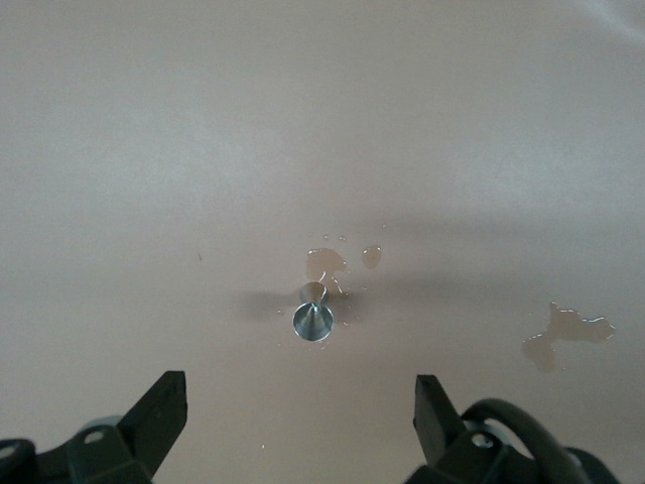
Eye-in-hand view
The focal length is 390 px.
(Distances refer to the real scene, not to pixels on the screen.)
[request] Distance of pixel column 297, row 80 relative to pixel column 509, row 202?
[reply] Approx. 346 mm
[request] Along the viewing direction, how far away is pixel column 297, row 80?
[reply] Approx. 530 mm
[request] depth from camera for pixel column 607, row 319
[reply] Approx. 593 mm
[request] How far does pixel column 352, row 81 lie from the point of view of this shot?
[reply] Approx. 532 mm
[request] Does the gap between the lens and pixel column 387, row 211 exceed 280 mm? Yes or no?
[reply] Yes
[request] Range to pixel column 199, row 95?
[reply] Approx. 528 mm
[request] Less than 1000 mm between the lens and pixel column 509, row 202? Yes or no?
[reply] Yes
